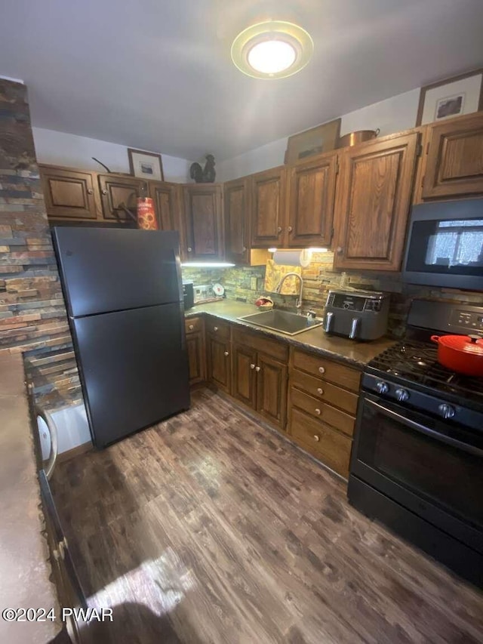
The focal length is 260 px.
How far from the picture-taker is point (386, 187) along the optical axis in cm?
153

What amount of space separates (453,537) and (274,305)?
1968mm

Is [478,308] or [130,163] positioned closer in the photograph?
[478,308]

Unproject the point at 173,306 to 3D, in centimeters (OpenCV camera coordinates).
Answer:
(-56, -12, 218)

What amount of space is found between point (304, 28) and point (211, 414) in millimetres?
2608

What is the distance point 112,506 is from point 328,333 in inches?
70.6

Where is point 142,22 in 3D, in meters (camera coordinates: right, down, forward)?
(-0.42, -1.28, 1.13)

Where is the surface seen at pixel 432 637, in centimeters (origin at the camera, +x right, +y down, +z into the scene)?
(79, 130, 109)

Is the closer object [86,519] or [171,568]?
[171,568]

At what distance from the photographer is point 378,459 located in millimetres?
1439

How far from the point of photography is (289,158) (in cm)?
225

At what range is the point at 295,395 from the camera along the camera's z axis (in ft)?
6.37

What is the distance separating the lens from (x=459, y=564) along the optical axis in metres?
1.24

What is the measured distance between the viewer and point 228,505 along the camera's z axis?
5.38 feet

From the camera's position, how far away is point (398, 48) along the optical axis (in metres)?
1.30

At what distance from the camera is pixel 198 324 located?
8.67ft

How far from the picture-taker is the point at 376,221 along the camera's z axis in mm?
1596

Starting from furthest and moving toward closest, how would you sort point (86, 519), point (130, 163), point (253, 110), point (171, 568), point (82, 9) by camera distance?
point (130, 163), point (253, 110), point (86, 519), point (171, 568), point (82, 9)

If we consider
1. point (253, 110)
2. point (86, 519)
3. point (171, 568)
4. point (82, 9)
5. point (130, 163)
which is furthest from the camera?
point (130, 163)

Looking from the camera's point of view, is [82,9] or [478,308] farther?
[478,308]

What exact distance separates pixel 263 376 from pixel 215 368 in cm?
71

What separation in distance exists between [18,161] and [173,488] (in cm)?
225

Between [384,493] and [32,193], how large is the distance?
2.69 m
